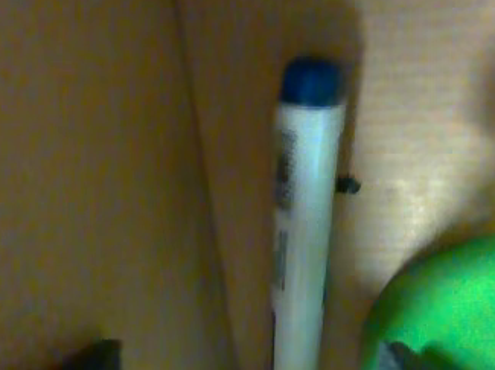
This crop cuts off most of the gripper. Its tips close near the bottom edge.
What is the lateral distance, with direction, from the gripper tips to the marker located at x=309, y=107?

1.2 centimeters right

How far back from the lens is the marker?
A) 23.0 centimeters B) 10.8 centimeters

B

